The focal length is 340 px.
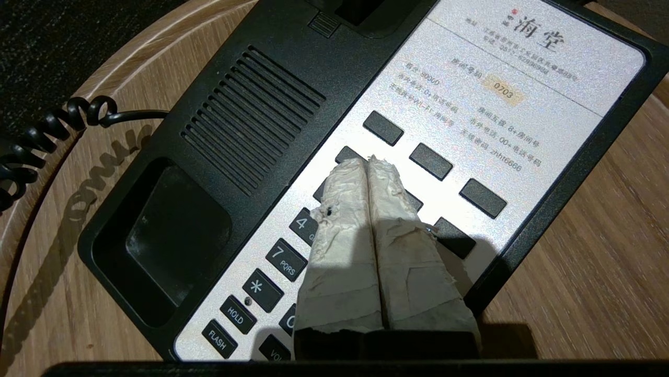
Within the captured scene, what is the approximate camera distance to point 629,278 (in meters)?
0.15

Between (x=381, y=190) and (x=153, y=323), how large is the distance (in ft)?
0.39

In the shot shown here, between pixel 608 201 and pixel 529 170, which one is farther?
pixel 608 201

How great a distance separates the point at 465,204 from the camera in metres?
0.12

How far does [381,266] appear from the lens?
0.263ft

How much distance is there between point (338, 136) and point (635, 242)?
14.4 centimetres

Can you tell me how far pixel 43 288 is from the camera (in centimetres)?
18.9

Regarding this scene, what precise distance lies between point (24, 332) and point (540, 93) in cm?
27.9

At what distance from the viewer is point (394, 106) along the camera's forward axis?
0.13 metres

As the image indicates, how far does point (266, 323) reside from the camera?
0.430 feet

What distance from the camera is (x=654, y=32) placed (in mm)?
153

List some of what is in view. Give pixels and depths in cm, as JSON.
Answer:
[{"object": "keys", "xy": [381, 127], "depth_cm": 13.1}]

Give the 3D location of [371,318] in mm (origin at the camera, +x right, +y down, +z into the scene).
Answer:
(8, 26, 69)

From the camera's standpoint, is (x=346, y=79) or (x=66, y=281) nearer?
(x=346, y=79)

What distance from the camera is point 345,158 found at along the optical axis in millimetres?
133

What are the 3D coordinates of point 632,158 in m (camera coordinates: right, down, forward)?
(0.143, -0.014, 0.158)

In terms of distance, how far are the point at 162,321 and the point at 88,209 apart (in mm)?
100

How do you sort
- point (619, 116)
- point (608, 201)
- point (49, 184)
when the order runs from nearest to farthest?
point (619, 116), point (608, 201), point (49, 184)
